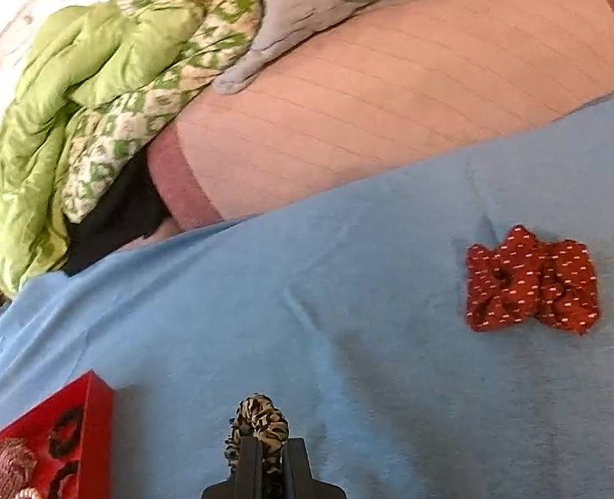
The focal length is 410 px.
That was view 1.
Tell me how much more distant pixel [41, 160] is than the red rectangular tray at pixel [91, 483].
37.4 centimeters
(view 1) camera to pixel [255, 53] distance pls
48.2 centimeters
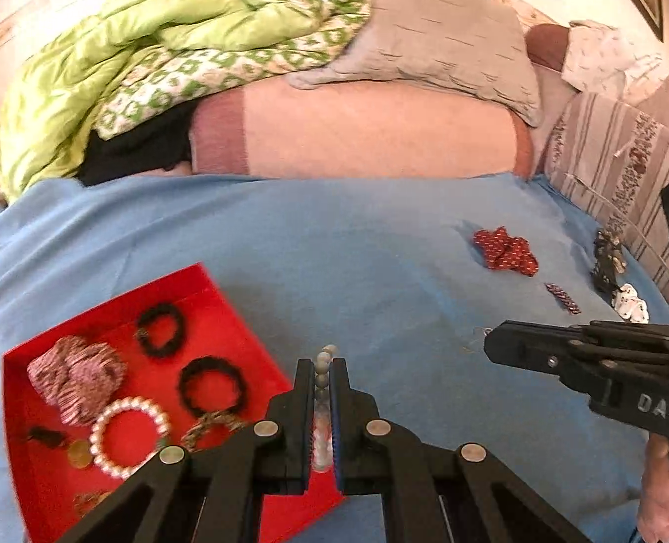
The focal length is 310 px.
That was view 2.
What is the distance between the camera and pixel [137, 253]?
31.7 centimeters
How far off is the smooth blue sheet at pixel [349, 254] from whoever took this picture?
35.7 centimeters
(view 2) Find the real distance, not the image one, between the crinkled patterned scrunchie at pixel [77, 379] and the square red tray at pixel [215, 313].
14.3 centimeters
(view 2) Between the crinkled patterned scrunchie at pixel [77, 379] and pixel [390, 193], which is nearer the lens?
the crinkled patterned scrunchie at pixel [77, 379]
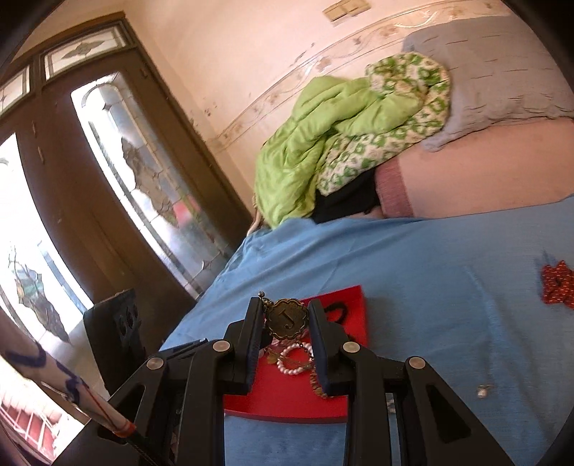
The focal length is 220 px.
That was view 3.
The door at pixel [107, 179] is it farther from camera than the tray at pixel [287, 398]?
yes
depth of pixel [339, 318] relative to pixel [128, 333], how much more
23.9 centimeters
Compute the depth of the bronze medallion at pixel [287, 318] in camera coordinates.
12.1 centimeters
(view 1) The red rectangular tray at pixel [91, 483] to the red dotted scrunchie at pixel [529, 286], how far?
33.5 centimeters
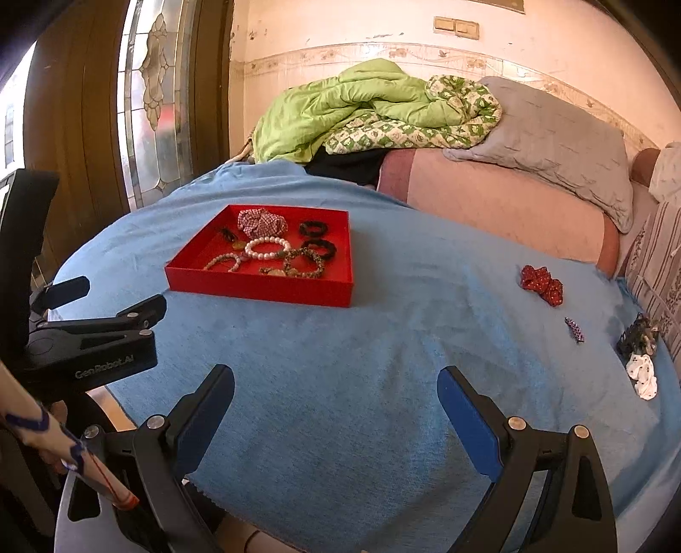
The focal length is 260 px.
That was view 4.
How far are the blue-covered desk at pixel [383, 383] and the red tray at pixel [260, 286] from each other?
17.0 centimeters
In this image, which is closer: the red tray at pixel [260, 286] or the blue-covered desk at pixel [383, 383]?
the blue-covered desk
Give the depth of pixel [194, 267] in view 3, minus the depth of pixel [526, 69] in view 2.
53.3 centimeters
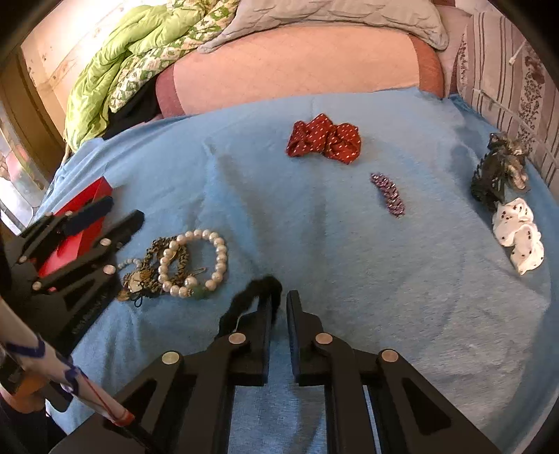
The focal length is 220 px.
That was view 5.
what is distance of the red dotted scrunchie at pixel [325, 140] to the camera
21.9 centimeters
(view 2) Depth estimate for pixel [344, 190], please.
48.6 centimeters
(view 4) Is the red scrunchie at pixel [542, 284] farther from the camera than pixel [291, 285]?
yes
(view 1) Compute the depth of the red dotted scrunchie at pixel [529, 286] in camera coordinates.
21.0 centimeters
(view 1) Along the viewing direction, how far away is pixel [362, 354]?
26.9 centimeters
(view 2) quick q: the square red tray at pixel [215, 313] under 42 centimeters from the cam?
yes
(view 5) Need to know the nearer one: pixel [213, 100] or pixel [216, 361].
pixel [216, 361]
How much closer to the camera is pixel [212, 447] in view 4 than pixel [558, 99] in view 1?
26.0 centimeters
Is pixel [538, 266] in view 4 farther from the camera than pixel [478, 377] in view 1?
yes
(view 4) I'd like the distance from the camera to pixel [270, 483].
14.2 centimeters
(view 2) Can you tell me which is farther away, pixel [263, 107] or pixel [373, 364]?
pixel [263, 107]
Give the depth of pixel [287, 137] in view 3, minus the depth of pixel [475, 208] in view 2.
25.7 centimeters
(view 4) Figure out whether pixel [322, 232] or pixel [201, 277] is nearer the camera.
pixel [201, 277]
